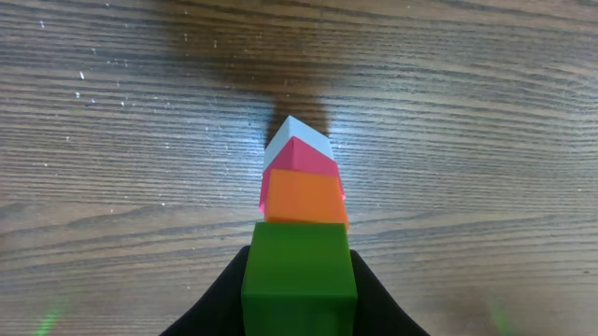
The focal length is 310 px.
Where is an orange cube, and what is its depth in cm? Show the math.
Position in the image: (304, 201)
Edge pixels: (267, 195), (343, 201)
Span in pixels = √((343 − 267)² + (201 − 195)²) = 76 px
Real span ≈ 2.6 cm
Distance from the camera = focal length × real span / span in pixels = 310 × 2.6 / 76 = 10.6 cm
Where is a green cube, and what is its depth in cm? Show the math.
Position in the image: (300, 289)
Edge pixels: (244, 279), (353, 279)
Span in pixels = 353 − 244 = 109 px
Real span ≈ 2.6 cm
Distance from the camera = focal length × real span / span in pixels = 310 × 2.6 / 109 = 7.4 cm
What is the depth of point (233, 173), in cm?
17.7
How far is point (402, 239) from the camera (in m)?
0.213
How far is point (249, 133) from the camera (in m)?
0.163
